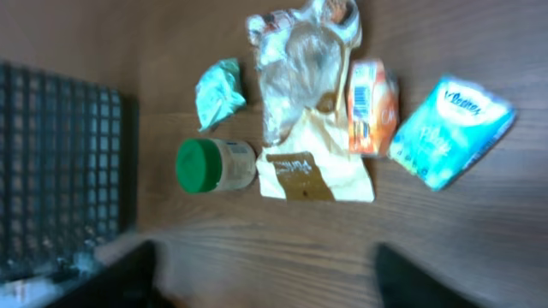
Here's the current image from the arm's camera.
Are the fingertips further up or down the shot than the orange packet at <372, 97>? down
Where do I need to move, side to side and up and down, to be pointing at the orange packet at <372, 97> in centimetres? right 7.8, up 2.1
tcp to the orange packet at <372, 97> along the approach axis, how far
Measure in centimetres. 14.5
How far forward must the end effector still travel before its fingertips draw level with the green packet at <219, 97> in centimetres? 30.9
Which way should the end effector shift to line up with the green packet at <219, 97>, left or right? left
